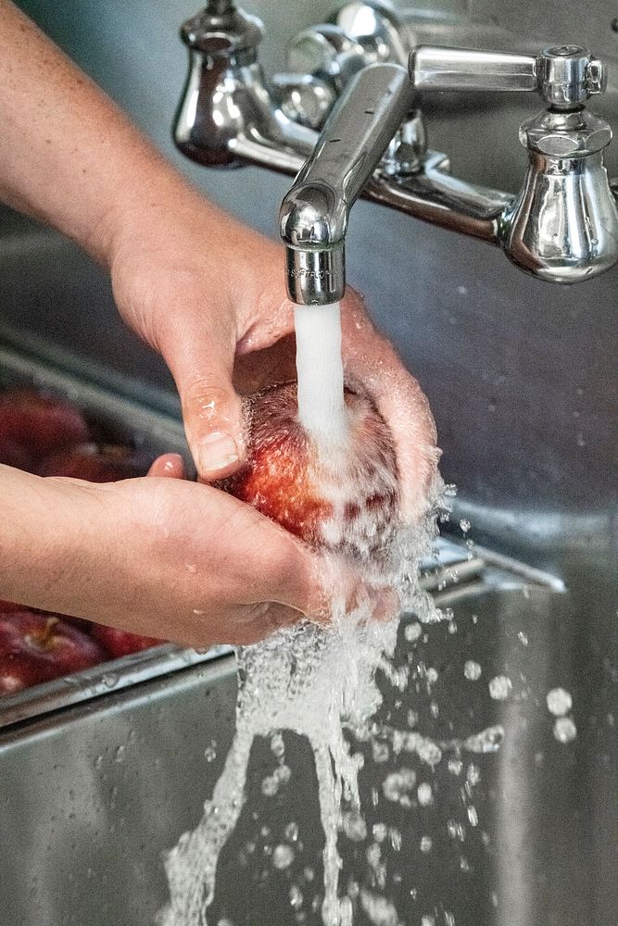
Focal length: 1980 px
Input: Which one is farther, camera-wise: pixel column 476, row 17 or pixel column 592, row 231? Return JSON.
Output: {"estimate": "pixel column 476, row 17"}
Input: Identify the one closer to the camera: the faucet spout or pixel column 403, row 13. Return JSON.
Output: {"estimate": "faucet spout"}
Input: Camera-to-red apple seen at column 321, row 475 range? (in cm) Return JSON.
Output: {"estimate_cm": 83.4}
Input: The faucet handle seen at column 510, row 73 — depth? (in cm) Return JSON.
Output: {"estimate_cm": 80.7}
